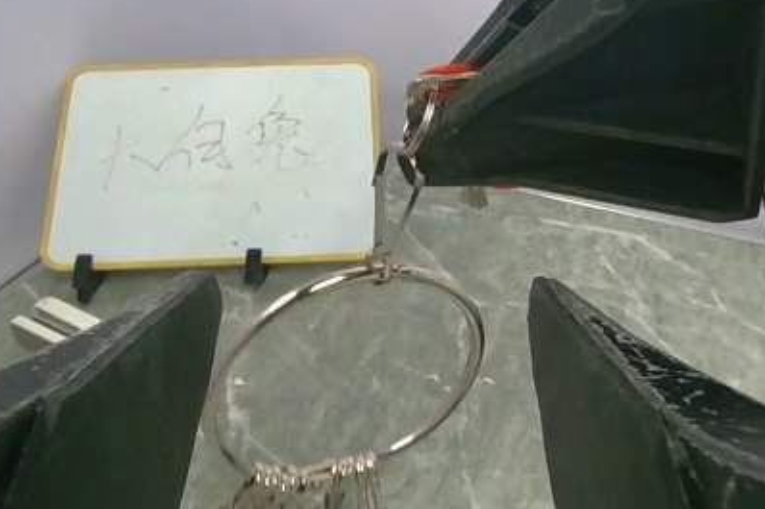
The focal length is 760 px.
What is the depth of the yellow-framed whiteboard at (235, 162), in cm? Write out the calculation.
Real span: about 29.5 cm
Endpoints: (53, 169), (376, 158)
Span in pixels = sqrt((376 - 53)^2 + (169 - 158)^2) = 323 px
Distance = focal length * real span / span in pixels = 760 * 29.5 / 323 = 69.4 cm
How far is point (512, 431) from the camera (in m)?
0.523
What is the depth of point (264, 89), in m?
0.728
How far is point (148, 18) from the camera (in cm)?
78.0
